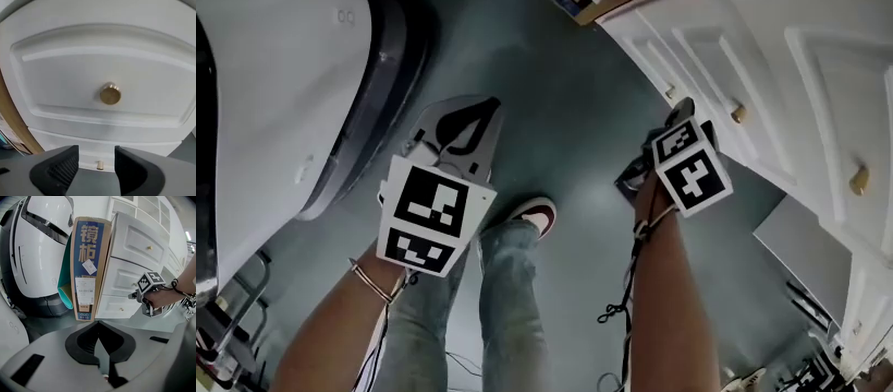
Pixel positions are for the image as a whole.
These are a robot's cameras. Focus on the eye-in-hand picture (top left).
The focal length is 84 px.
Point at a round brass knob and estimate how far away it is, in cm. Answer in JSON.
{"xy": [110, 95], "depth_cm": 7.2}
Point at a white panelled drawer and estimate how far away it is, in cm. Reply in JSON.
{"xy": [150, 76], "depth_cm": 7.8}
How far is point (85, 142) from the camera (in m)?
0.165
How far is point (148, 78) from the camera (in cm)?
8.0
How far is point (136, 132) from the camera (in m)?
0.128
